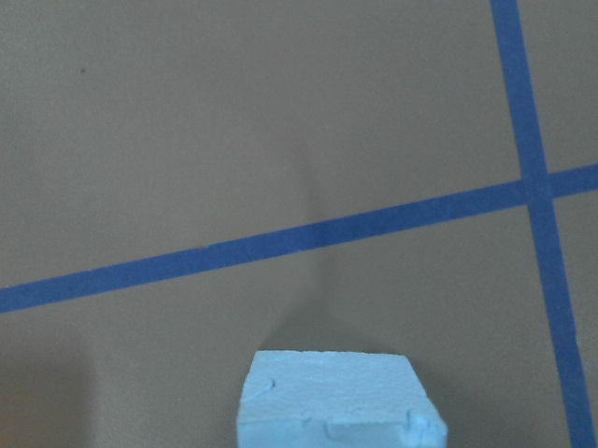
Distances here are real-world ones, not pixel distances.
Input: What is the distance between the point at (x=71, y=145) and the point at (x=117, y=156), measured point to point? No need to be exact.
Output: 2 cm
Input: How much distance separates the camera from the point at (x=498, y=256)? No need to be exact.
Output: 17 cm
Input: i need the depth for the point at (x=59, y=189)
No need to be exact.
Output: 17 cm
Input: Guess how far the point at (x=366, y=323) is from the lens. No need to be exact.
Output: 17 cm
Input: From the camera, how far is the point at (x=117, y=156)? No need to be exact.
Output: 17 cm
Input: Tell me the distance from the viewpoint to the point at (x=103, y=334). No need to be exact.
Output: 18 cm
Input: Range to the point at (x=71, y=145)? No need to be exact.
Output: 17 cm
